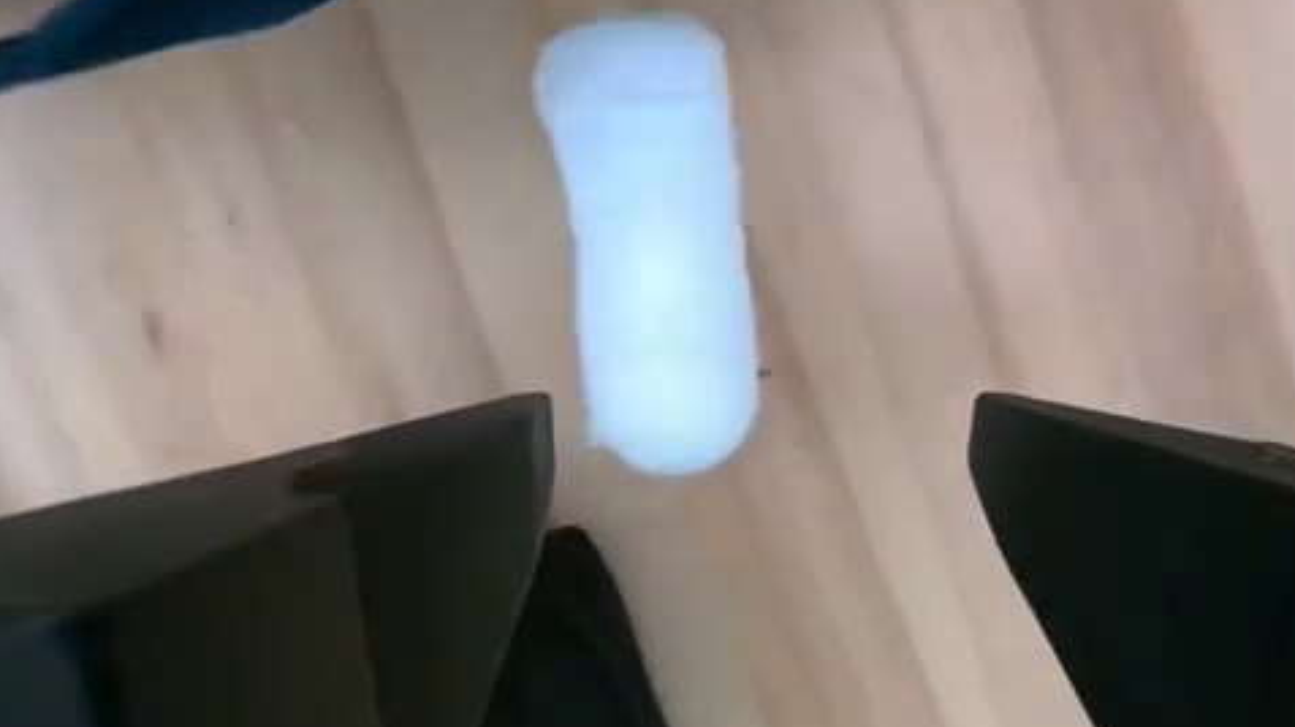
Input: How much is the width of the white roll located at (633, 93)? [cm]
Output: About 3.0 centimeters.
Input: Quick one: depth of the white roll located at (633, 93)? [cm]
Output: The camera is 14.7 centimeters from the white roll located at (633, 93).
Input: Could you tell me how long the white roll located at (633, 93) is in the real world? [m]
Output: 0.081 meters end to end.
